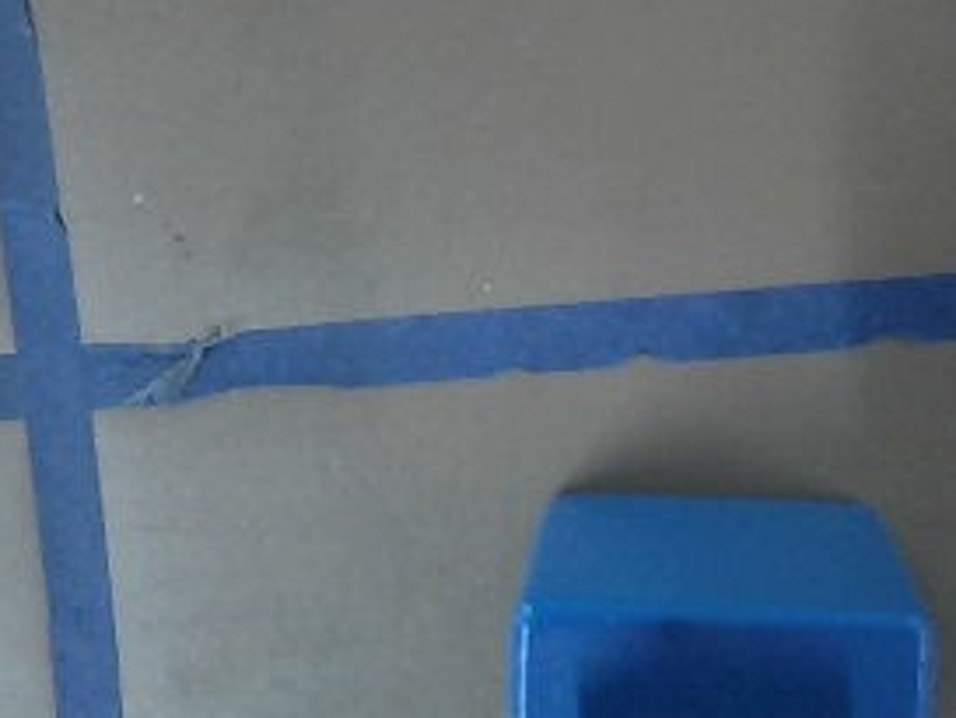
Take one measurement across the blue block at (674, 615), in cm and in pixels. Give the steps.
Physical size ≈ 4.9 cm
Opposite edges: (511, 631), (916, 593)
Size in pixels = √((916 − 511)² + (631 − 593)²) = 407 px
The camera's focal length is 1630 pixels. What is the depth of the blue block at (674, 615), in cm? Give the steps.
Depth = focal length × physical size ÷ size in pixels = 1630 × 4.9 ÷ 407 = 19.6 cm
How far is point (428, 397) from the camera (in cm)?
23.8
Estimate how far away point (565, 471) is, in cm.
23.8
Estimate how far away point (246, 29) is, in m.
0.23
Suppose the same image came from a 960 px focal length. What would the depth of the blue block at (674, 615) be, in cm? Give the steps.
Depth = focal length × physical size ÷ size in pixels = 960 × 4.9 ÷ 407 = 11.6 cm
